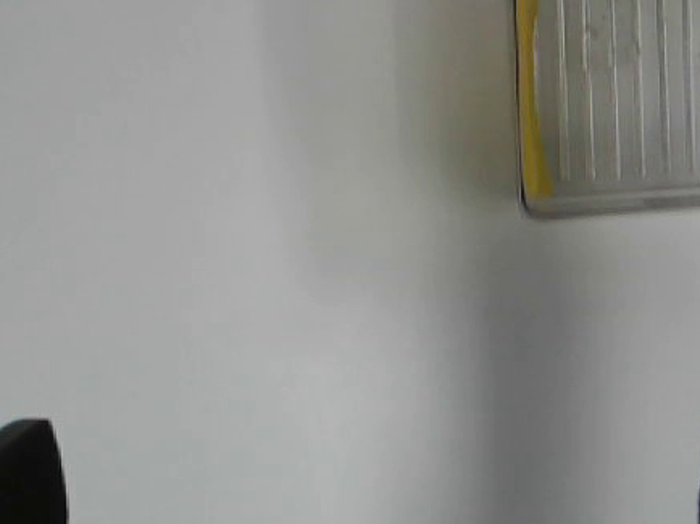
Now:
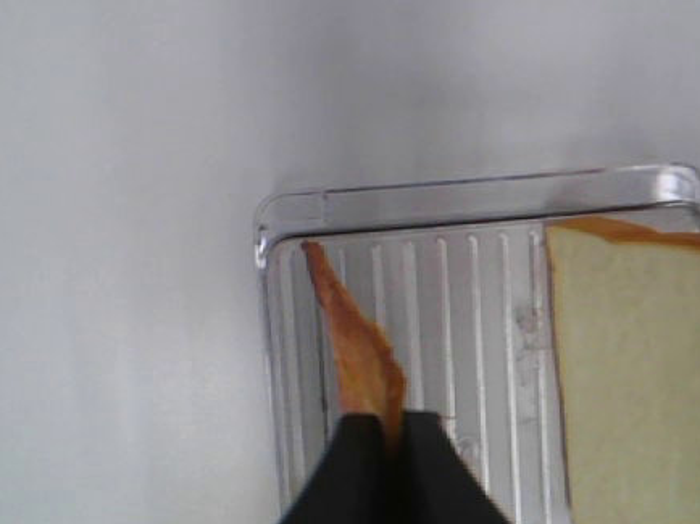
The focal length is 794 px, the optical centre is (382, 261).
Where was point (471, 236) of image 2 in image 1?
out of view
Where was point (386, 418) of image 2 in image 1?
on the gripper
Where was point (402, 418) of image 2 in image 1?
on the gripper
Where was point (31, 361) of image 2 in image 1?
out of view
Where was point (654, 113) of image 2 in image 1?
out of view
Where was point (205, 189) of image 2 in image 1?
out of view
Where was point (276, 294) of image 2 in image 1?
out of view
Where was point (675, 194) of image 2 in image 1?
out of view
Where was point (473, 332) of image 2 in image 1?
out of view
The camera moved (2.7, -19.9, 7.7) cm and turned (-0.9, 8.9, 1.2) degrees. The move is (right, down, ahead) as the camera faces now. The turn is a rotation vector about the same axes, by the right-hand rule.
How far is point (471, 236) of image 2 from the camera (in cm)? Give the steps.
Match in image 1: out of view, so can't triangulate
Depth by eye ≈ 27.7 cm
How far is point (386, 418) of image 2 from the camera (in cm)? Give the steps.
Match in image 1: it moves with the camera, so can't triangulate
Depth by eye ≈ 11.6 cm
